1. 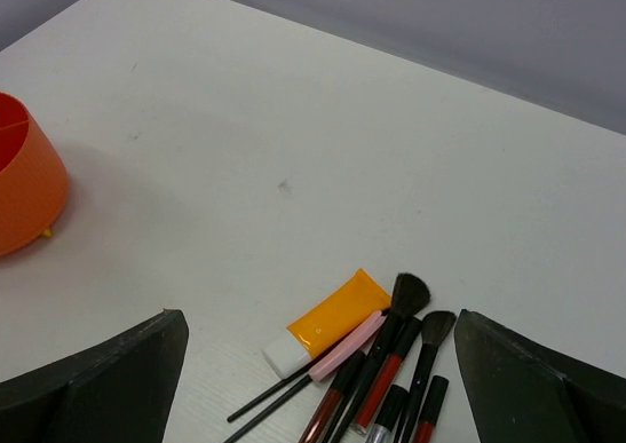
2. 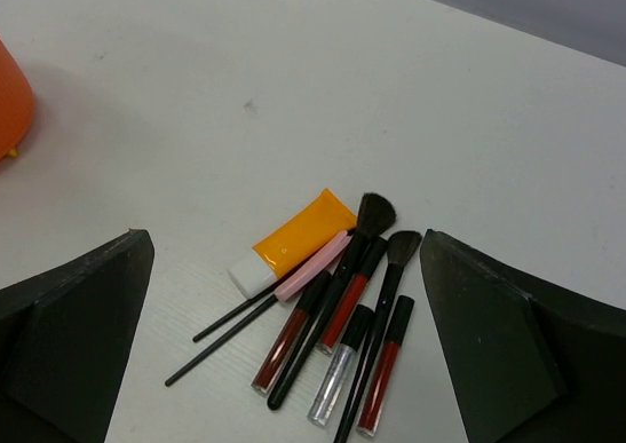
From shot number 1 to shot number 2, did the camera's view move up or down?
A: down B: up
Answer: A
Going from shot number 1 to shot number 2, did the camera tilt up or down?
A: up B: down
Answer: B
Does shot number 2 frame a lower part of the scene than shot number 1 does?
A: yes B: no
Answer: A
